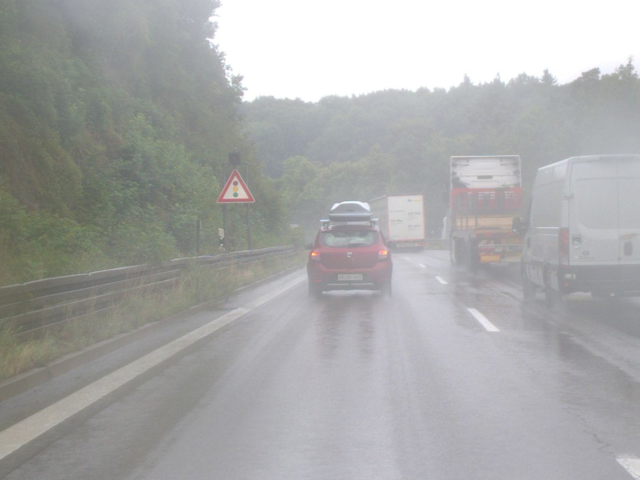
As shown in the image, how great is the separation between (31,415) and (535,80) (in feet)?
130

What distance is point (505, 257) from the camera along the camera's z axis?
42.8 meters

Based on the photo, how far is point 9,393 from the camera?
43.1 ft

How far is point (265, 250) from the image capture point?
4932cm

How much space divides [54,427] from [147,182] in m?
41.1

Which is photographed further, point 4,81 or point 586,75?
point 586,75

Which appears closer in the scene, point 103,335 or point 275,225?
point 103,335

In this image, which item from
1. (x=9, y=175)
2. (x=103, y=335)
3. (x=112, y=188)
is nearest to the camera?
(x=103, y=335)

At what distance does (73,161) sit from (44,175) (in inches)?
58.7

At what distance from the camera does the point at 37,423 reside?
11.8 meters

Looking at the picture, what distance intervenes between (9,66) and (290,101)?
9029 millimetres

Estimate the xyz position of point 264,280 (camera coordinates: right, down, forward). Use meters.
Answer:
(-1.71, 1.25, 49.40)

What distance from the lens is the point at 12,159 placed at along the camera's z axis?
42.5 metres

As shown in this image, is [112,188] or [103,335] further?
[112,188]

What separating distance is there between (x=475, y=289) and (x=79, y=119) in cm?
1280

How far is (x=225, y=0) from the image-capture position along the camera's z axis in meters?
48.9

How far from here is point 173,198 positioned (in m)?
49.3

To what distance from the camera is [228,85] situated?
4912cm

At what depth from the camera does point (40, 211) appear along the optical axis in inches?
1476

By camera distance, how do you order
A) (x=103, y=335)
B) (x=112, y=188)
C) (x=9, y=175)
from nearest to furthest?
(x=103, y=335)
(x=9, y=175)
(x=112, y=188)

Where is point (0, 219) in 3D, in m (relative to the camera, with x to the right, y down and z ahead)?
(-6.24, -0.39, 31.31)

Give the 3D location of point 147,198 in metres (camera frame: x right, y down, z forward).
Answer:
(-5.51, -1.32, 51.01)

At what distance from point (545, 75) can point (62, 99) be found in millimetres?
15324
